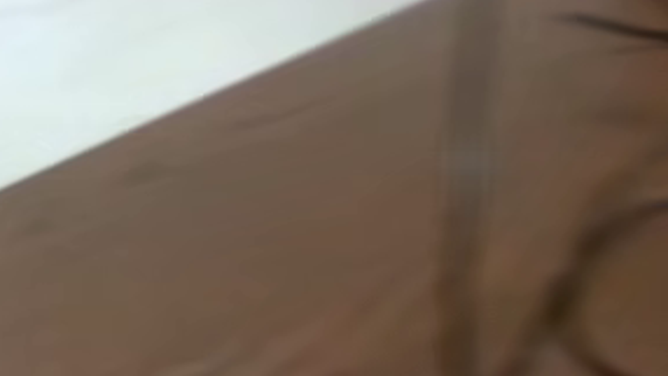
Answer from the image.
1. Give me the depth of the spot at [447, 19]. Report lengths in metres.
0.613 metres
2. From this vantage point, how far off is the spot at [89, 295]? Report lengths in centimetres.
41.2 centimetres
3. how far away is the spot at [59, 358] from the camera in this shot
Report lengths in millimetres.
370 millimetres
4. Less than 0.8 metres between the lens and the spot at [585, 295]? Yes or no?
Yes
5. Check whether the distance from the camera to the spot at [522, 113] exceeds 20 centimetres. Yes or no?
Yes
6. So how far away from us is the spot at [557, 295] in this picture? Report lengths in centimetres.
33.8 centimetres
